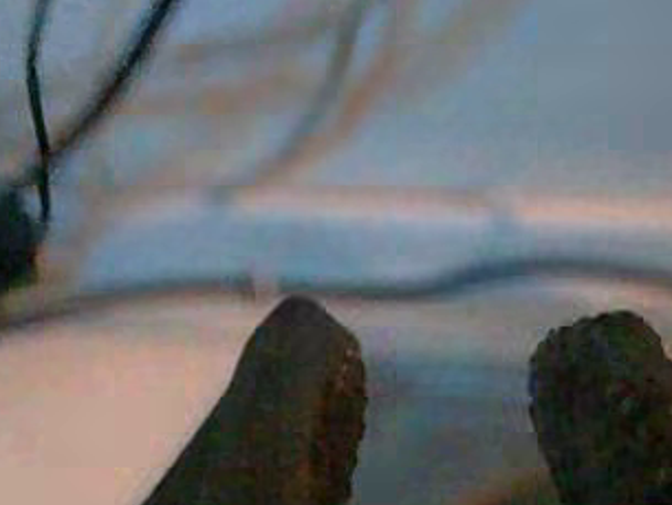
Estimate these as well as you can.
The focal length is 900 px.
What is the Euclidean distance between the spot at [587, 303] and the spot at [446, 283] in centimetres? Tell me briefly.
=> Measured point to point, the spot at [587, 303] and the spot at [446, 283] are 5.4 cm apart.
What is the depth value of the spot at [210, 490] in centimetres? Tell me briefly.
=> The spot at [210, 490] has a depth from the camera of 6.9 cm.
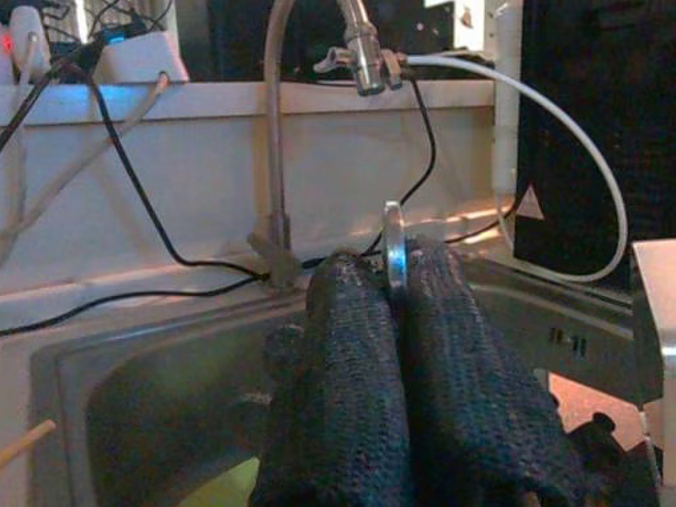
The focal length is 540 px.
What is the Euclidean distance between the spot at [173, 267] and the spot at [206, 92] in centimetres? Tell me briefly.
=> Measured point to point, the spot at [173, 267] and the spot at [206, 92] are 19.4 cm apart.
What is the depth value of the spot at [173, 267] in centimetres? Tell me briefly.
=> The spot at [173, 267] has a depth from the camera of 59.7 cm.
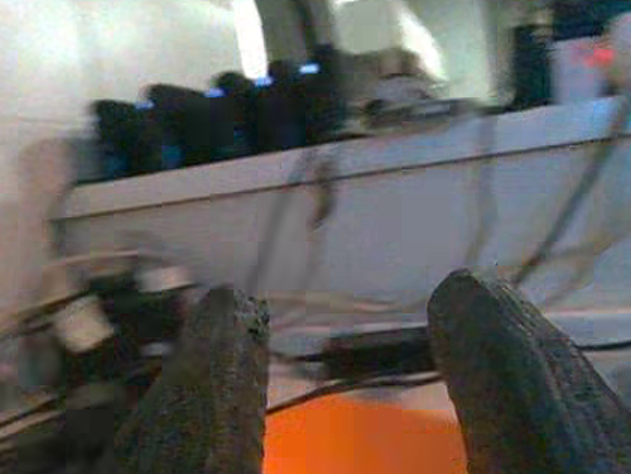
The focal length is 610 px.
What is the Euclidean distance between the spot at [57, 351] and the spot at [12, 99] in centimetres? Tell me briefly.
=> Measured point to point, the spot at [57, 351] and the spot at [12, 99] are 33.6 cm apart.
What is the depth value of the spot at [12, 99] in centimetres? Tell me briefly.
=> The spot at [12, 99] has a depth from the camera of 75.5 cm.
